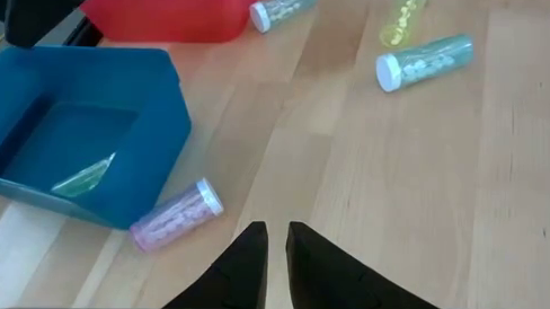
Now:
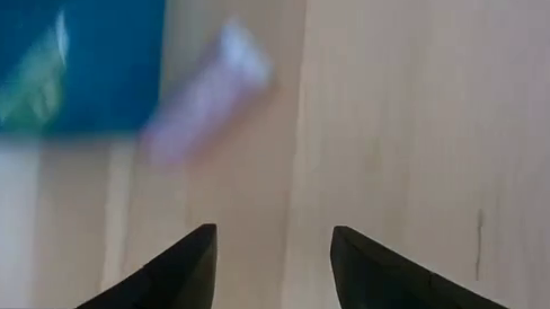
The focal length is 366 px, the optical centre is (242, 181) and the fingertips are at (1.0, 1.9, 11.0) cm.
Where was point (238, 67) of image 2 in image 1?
[204, 199]
